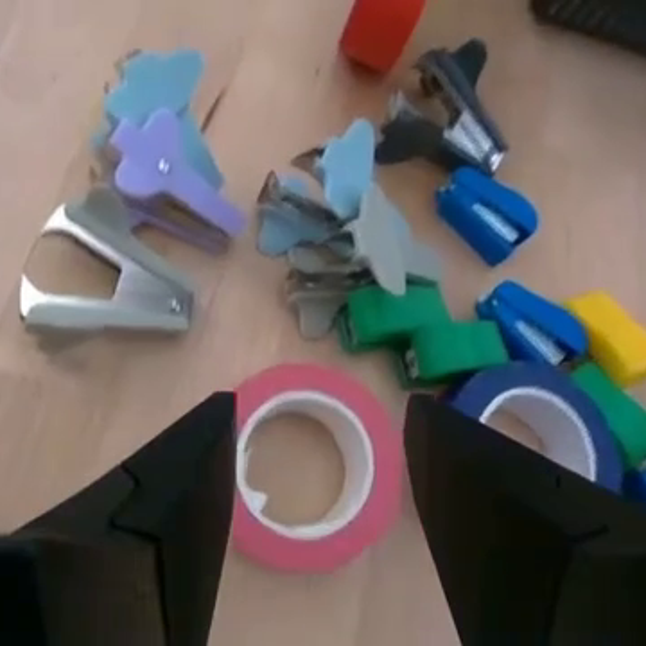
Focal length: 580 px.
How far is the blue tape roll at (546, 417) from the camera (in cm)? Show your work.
Real size ≈ 5.3 cm
Opposite edges: (476, 373), (618, 447)
Size in the image = √((618 - 476)² + (447 - 373)²) = 160 px
Distance = focal length · real size / size in the image = 580 · 5.3 / 160 = 19.2 cm
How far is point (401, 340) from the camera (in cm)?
20.5
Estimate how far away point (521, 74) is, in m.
0.272
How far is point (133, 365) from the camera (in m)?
0.197
